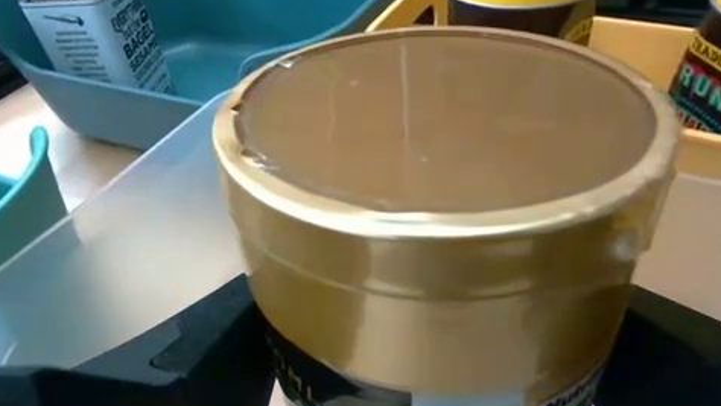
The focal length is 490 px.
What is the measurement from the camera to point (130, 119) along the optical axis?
0.242 m

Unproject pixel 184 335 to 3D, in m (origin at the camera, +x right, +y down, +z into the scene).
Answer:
(-0.024, 0.018, 0.069)

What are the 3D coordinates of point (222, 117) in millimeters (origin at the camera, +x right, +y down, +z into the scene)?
(-19, -12, 68)

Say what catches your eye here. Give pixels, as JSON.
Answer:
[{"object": "clear rectangular plastic bin", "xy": [104, 260]}, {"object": "gold-lidded cylindrical spice jar", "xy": [441, 207]}]

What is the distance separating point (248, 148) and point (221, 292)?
3.2 cm

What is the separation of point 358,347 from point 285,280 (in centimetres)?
1.2

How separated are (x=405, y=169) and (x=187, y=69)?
31.4 cm

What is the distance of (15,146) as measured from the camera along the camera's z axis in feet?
0.934

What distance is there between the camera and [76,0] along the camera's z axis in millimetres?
232

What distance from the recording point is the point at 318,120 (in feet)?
0.227

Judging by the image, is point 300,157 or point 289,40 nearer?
point 300,157

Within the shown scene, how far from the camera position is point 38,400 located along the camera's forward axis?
0.036 m

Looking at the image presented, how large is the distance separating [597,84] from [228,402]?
0.233 feet

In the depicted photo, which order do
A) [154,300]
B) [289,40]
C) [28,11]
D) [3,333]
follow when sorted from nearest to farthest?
[3,333] → [154,300] → [28,11] → [289,40]

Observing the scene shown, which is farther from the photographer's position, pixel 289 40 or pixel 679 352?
pixel 289 40

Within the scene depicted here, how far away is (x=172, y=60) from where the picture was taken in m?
0.344

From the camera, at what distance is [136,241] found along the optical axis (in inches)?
6.28

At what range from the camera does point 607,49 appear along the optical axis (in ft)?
0.826
